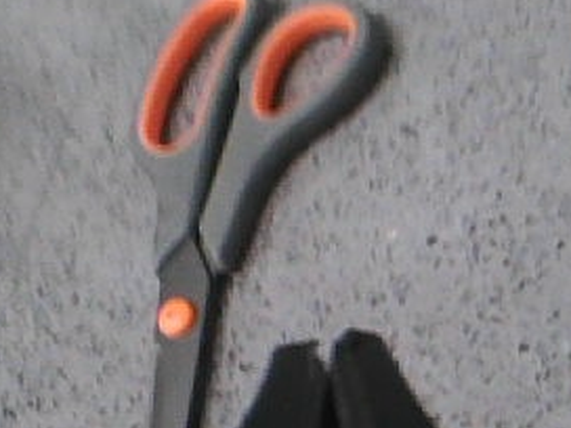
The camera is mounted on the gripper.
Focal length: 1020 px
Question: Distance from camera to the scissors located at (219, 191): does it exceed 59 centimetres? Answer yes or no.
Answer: no

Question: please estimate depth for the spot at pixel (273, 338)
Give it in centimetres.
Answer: 26.5 centimetres

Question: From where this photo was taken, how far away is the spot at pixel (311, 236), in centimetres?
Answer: 27.7 centimetres

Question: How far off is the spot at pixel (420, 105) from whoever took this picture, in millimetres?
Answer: 285 millimetres

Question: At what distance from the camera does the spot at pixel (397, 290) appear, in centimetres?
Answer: 25.6 centimetres

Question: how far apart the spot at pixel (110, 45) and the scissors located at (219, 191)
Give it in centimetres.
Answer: 10.3 centimetres

